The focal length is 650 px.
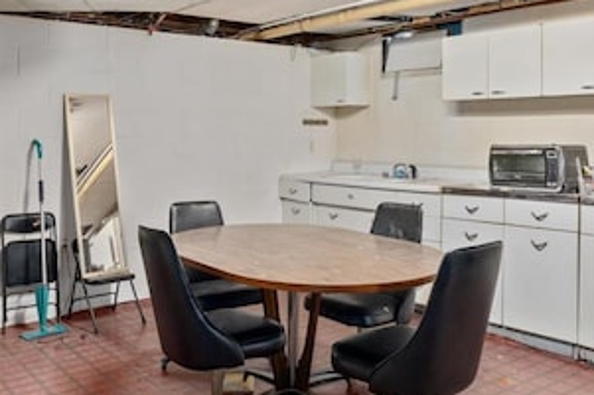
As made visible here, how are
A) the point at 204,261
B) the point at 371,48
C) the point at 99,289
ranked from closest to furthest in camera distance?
the point at 204,261, the point at 99,289, the point at 371,48

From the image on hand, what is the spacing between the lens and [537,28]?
4763 mm

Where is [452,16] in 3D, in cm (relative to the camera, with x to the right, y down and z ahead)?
(134, -156, 550)

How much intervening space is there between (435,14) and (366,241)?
2.77 metres

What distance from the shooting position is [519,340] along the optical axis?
15.6 feet

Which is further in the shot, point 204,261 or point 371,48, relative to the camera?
point 371,48

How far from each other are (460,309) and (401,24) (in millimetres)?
4051

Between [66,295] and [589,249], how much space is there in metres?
3.85

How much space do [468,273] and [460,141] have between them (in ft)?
11.5

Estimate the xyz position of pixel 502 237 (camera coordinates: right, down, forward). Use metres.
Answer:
(1.46, 0.27, 4.73)

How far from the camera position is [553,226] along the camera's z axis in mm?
4437

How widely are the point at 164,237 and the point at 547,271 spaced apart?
281 centimetres

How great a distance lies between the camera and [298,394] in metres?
3.57

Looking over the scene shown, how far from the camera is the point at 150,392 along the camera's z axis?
3.75 meters

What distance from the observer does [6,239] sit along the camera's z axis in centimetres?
492

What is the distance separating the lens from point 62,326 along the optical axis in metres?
4.87

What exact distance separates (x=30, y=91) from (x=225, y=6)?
1.68 meters

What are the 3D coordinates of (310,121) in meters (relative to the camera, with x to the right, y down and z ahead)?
(0.15, -0.82, 6.90)

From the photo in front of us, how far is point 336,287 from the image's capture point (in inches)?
108

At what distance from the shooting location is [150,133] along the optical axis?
5643 mm

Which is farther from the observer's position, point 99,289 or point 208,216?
point 99,289

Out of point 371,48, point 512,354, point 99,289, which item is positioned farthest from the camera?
point 371,48

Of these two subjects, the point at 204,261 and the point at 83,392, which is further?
the point at 83,392
